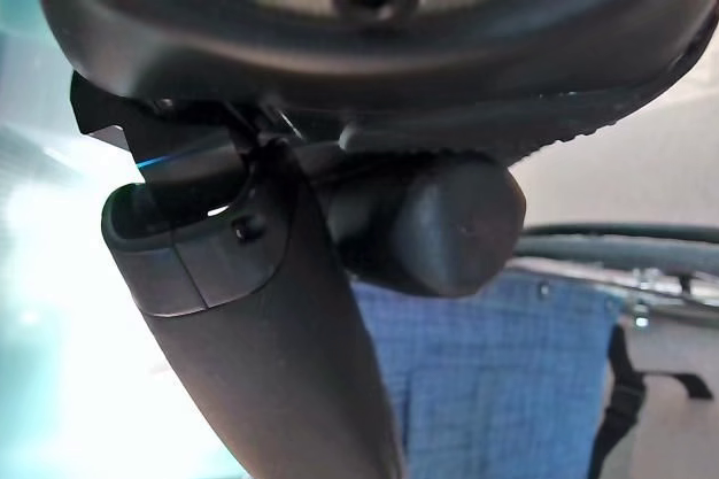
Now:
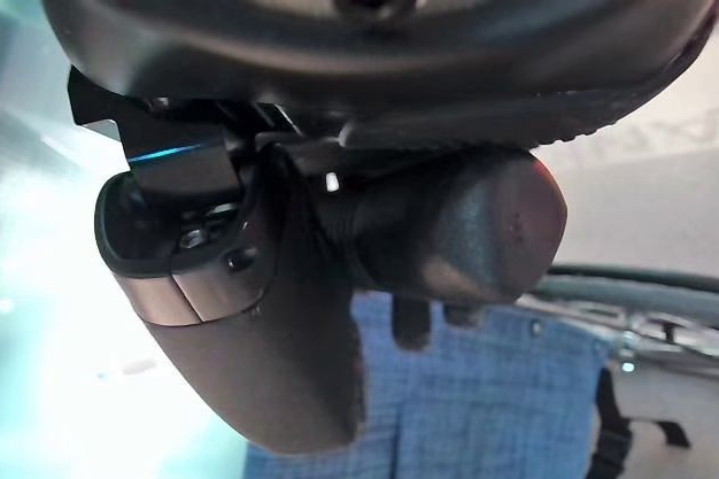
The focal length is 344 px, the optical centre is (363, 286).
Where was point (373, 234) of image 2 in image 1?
moved
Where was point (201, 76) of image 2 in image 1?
on the gripper
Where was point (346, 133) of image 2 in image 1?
on the gripper
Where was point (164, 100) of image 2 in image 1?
on the gripper
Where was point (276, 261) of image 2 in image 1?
on the gripper
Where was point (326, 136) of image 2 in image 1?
on the gripper
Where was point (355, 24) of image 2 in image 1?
on the gripper
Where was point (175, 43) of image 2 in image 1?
on the gripper
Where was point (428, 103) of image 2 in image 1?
on the gripper
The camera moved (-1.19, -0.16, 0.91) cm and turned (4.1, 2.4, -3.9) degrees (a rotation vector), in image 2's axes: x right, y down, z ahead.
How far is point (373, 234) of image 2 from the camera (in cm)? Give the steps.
In image 1: it moved, so can't triangulate
Depth ≈ 7.9 cm
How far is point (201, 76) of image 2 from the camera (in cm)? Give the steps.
In image 1: it moves with the camera, so can't triangulate
Depth ≈ 4.5 cm
